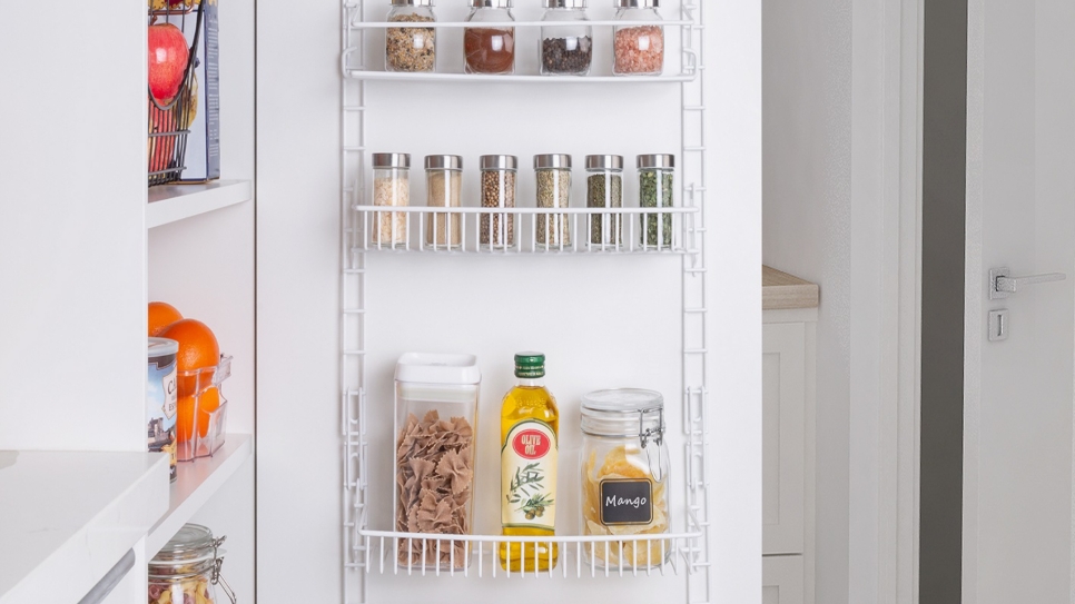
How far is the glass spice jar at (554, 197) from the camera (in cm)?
180.9
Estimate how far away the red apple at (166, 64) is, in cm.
163.7
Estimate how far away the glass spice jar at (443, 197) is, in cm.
180.6
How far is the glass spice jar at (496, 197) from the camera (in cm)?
181.2
